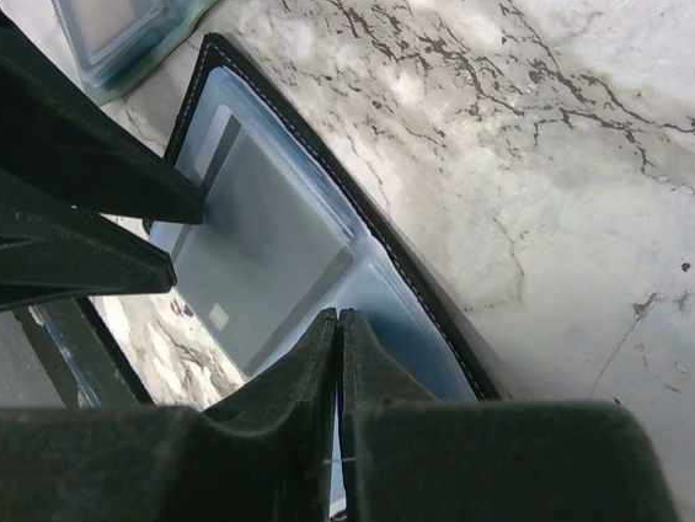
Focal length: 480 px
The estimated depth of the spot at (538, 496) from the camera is 29 mm.
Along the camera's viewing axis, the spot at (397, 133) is 133 mm out.
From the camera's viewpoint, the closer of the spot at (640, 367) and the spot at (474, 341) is the spot at (640, 367).
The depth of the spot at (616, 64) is 95 mm.
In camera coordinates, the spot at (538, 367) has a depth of 125 mm.
